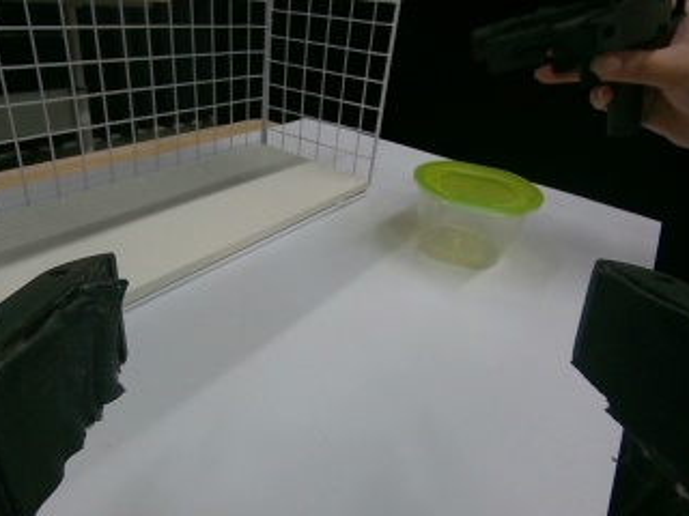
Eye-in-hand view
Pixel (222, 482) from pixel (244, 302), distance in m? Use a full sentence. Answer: A string stretched from pixel (222, 482) to pixel (244, 302) would measure 0.134 meters.
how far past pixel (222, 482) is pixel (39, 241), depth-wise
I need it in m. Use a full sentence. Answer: The depth offset of pixel (39, 241) relative to pixel (222, 482) is 0.114 meters.
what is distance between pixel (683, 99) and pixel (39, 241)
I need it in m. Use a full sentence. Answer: The direct distance between pixel (683, 99) and pixel (39, 241) works out to 0.460 meters.
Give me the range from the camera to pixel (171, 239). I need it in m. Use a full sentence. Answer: Judging by eye, pixel (171, 239) is 0.343 meters from the camera.
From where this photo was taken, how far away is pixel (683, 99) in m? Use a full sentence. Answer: The distance between the lens and pixel (683, 99) is 0.339 meters.
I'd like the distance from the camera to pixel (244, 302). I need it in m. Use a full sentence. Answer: Looking through the camera, pixel (244, 302) is about 0.315 meters away.
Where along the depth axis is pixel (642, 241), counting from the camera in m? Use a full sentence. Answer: The range from the camera to pixel (642, 241) is 0.496 meters.
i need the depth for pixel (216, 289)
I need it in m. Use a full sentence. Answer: Judging by eye, pixel (216, 289) is 0.323 meters from the camera.
